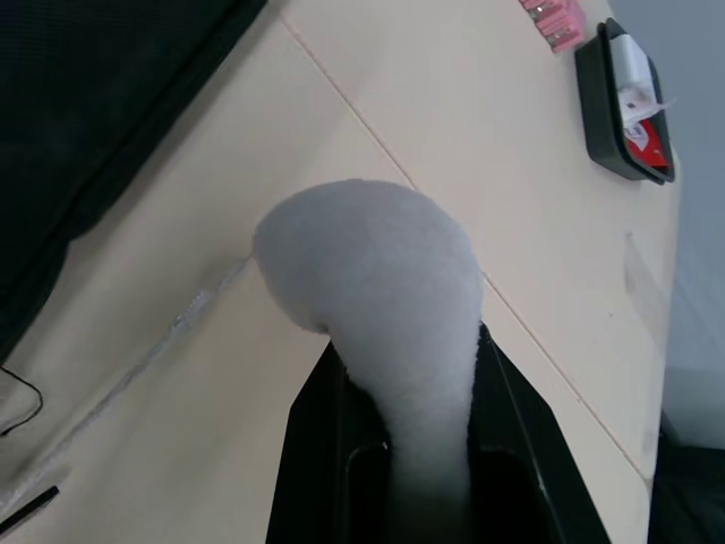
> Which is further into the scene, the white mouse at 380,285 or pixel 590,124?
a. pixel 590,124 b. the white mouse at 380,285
a
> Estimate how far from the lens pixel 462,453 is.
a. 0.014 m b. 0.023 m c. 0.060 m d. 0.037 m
c
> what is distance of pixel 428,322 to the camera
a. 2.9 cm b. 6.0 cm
b
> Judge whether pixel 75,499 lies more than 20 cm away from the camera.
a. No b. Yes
a
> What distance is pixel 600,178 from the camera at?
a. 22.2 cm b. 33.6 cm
b
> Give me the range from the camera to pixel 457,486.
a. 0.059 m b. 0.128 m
a
